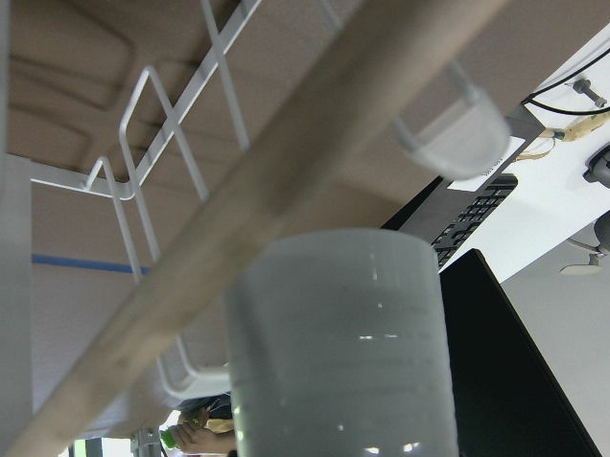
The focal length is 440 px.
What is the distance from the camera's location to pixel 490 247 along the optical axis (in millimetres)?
829

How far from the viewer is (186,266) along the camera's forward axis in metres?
0.076

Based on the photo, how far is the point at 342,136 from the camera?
2.39 inches

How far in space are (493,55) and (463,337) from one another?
11.49 inches

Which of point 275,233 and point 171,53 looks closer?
point 275,233

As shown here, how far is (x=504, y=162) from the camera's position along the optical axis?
0.488 meters

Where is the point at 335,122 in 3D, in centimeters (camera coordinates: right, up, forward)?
(0.4, 1.4, 6.0)

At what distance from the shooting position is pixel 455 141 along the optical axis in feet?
0.330

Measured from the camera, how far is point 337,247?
0.110 m

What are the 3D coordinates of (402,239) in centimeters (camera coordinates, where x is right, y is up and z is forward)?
(2.6, -0.3, 11.7)

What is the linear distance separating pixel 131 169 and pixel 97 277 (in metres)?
0.164

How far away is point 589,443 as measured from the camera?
35.9cm

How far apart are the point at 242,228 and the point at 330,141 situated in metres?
0.020

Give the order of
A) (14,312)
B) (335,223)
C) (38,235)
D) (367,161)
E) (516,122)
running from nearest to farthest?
(14,312) < (38,235) < (367,161) < (335,223) < (516,122)

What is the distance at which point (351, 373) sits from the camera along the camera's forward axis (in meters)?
0.103

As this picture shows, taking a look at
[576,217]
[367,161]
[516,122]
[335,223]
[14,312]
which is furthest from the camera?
[576,217]

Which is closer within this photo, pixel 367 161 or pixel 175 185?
pixel 175 185

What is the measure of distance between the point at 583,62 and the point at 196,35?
474 millimetres

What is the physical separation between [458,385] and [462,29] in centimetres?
48.0

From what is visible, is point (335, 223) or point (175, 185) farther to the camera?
point (335, 223)

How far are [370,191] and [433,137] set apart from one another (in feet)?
0.930

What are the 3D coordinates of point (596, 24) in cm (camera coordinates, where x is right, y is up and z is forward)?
(20.6, 14.5, 31.1)

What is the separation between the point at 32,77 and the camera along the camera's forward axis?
0.213 metres
